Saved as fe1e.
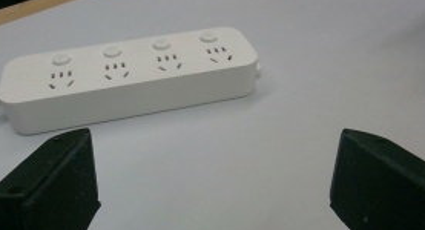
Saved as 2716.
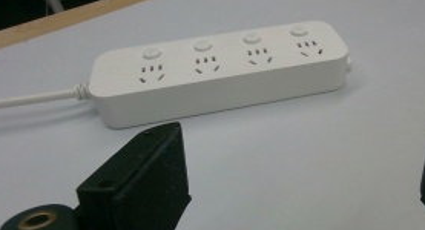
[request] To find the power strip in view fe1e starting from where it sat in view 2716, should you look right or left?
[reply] left
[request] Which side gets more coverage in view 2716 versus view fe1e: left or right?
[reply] left
